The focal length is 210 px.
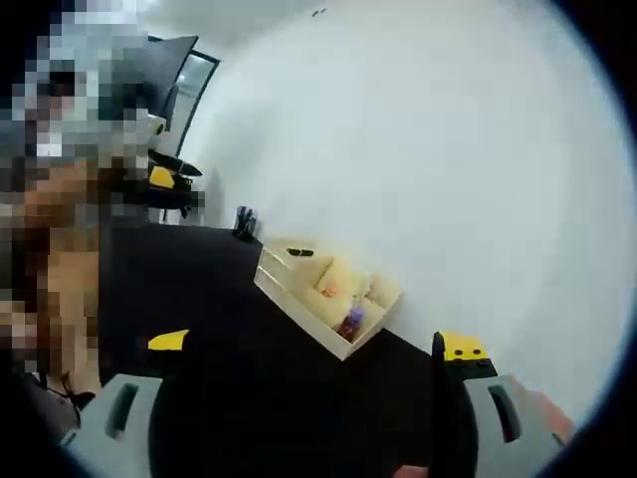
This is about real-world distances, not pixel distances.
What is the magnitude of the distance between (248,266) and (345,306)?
1.168 ft

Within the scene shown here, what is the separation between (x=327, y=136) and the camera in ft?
2.431

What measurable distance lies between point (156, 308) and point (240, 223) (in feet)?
2.005

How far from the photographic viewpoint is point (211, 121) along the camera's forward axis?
57.30 inches

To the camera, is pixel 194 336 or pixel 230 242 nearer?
pixel 194 336

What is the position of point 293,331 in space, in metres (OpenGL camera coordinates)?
(-0.054, -0.212, -0.455)

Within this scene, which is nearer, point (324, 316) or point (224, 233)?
point (324, 316)

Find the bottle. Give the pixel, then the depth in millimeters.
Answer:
(352, 324), 423 millimeters

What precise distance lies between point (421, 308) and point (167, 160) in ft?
2.389

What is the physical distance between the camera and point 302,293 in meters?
0.558

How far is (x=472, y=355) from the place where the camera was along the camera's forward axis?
65 millimetres

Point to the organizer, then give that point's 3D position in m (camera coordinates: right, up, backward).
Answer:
(323,294), at (0.020, -0.149, -0.562)

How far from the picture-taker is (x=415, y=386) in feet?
1.173

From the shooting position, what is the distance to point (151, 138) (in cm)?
26.1

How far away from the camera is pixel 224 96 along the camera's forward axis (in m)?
1.377

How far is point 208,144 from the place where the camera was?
1419 mm

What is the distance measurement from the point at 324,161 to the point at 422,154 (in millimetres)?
356

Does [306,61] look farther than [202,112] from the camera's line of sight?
No

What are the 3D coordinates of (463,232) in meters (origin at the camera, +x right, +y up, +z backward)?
(0.394, 0.019, -0.468)
